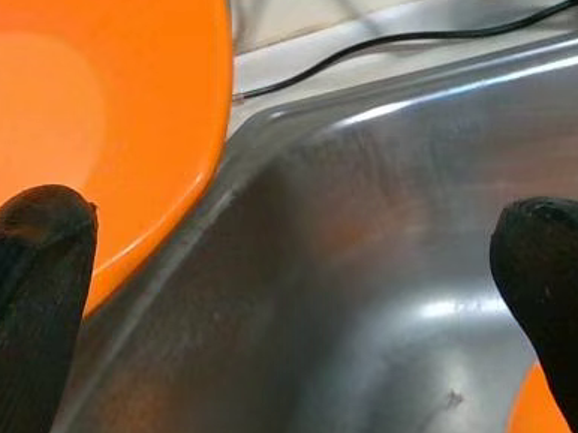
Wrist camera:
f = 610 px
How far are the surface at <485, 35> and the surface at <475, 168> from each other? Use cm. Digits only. 10.5
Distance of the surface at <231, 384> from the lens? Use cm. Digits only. 32.8
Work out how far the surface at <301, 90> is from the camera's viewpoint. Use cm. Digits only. 48.1
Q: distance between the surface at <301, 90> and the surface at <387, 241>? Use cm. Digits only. 14.4
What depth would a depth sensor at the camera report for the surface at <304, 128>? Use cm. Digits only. 40.4
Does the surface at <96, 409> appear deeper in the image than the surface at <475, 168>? No.
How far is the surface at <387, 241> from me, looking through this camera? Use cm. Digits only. 42.6
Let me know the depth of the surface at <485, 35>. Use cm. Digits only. 42.7
